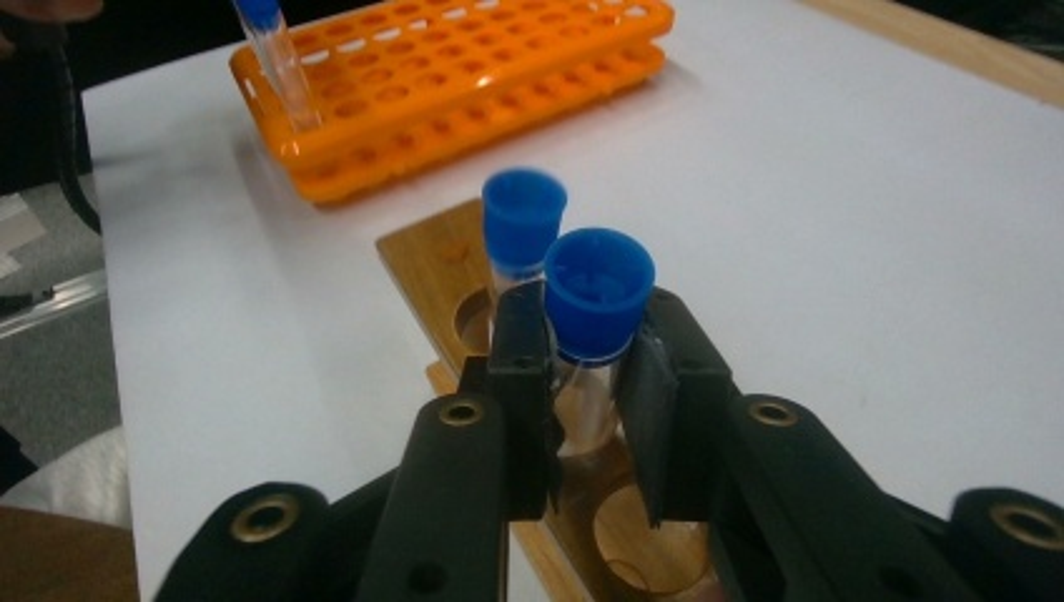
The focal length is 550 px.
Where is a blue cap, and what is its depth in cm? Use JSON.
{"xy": [601, 264], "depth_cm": 7.6}
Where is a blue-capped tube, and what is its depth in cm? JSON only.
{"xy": [267, 46], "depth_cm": 23.1}
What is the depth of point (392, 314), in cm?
25.0
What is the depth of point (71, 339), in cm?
108.9
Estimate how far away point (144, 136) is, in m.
0.36
